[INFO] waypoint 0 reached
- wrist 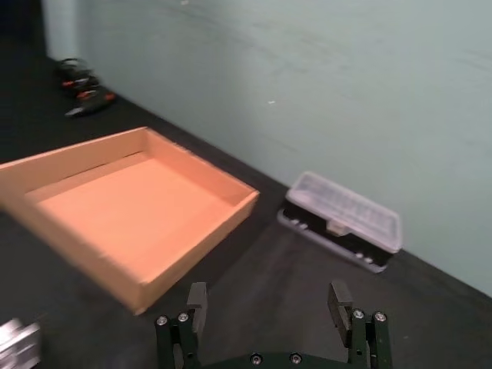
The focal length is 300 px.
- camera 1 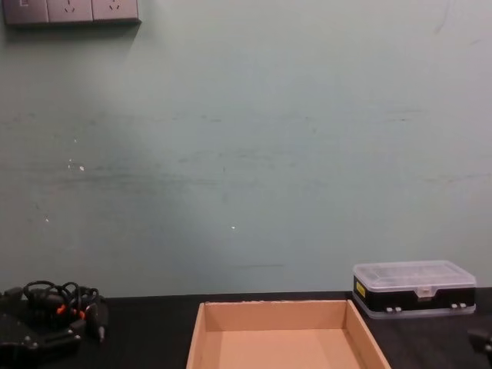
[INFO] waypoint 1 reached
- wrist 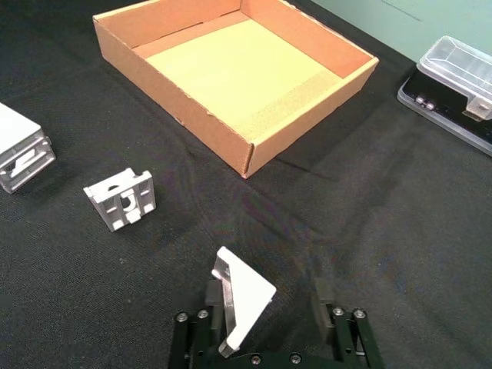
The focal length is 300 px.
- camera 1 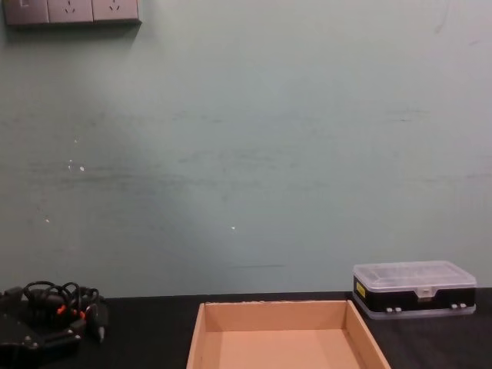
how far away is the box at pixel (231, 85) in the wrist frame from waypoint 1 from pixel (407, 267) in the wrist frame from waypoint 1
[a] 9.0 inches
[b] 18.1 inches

[a]

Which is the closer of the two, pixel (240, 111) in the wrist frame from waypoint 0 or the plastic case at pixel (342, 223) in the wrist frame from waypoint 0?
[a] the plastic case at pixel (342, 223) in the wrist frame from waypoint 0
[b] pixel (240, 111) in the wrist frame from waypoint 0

[a]

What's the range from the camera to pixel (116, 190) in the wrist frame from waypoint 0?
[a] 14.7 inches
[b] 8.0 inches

[a]

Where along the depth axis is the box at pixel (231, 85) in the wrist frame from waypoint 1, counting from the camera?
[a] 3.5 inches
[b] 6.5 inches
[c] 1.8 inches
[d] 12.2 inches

[d]

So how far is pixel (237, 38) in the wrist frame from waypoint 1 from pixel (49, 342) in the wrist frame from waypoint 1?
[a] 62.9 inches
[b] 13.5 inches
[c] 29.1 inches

[b]

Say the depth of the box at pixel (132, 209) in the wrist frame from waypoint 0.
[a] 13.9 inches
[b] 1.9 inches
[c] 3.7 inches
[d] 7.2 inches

[a]

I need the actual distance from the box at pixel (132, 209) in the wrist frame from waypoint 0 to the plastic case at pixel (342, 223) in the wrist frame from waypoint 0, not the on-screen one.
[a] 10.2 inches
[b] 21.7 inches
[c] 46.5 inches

[a]

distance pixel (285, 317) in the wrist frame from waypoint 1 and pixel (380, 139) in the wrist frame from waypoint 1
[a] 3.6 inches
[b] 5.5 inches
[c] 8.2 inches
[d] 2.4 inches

[c]

